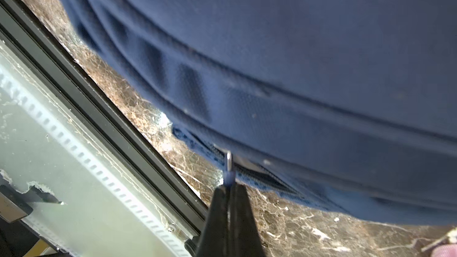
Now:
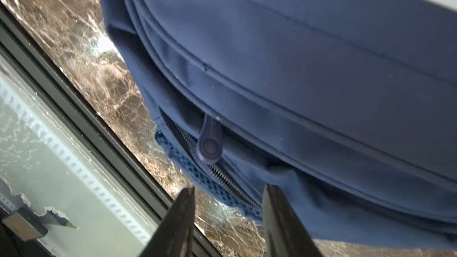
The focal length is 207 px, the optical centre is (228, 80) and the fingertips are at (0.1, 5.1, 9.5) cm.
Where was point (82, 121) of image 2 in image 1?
[60, 74]
